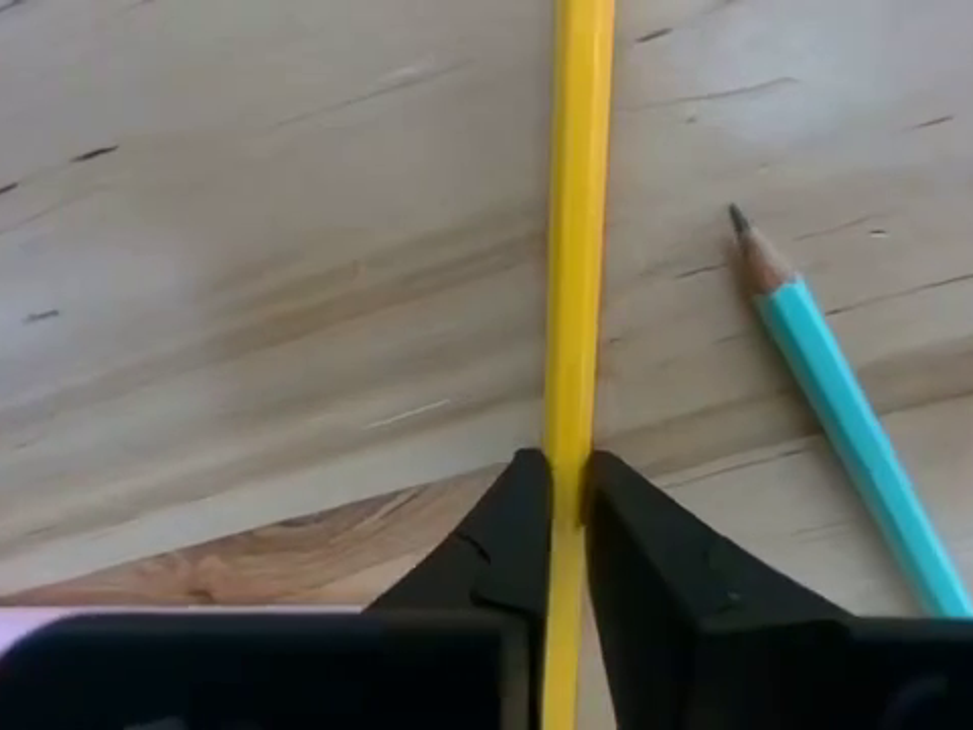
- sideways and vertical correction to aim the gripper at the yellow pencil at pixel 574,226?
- left 0.2 centimetres; up 4.3 centimetres
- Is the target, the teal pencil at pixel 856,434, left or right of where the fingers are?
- right
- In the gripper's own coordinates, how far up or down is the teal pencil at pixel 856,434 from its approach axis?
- up 1.0 centimetres
